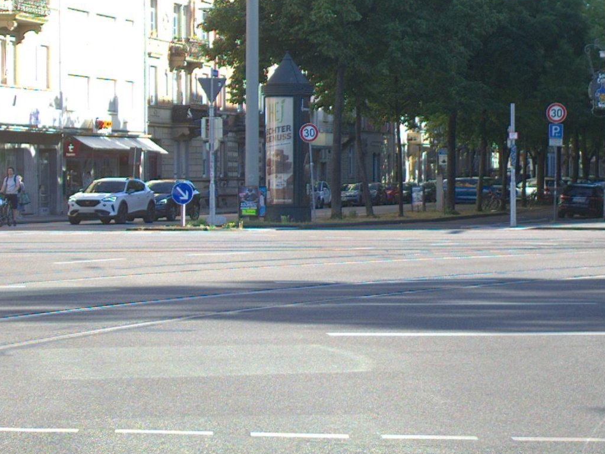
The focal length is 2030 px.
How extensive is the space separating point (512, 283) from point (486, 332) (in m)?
6.30

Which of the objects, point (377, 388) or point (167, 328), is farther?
point (167, 328)

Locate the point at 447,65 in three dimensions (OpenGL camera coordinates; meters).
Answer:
(4.96, 5.50, -69.77)

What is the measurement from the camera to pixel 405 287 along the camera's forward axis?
2287 centimetres

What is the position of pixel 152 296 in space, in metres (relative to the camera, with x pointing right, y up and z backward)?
(-1.57, -0.72, -21.19)

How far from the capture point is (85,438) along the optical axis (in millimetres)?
10728

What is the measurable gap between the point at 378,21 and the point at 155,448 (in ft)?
200

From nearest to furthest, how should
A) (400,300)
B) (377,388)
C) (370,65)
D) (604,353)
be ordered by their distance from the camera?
(377,388) → (604,353) → (400,300) → (370,65)

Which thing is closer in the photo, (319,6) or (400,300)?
(400,300)

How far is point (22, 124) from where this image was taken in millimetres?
78794

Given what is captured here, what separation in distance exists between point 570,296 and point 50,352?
8.02 m

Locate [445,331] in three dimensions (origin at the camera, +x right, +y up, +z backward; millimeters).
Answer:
(1220, -885, -17372)

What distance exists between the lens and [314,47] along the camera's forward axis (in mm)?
70886

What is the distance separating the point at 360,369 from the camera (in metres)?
14.2

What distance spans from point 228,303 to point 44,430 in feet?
30.7

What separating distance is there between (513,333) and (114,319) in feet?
11.7

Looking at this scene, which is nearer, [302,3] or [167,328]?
[167,328]

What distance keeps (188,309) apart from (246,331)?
2476 millimetres

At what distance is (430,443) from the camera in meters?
10.8

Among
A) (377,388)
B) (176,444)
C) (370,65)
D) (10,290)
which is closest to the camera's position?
(176,444)

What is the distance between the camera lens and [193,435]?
1087 centimetres

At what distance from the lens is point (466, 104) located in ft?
259

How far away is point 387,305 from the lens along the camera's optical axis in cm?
1994
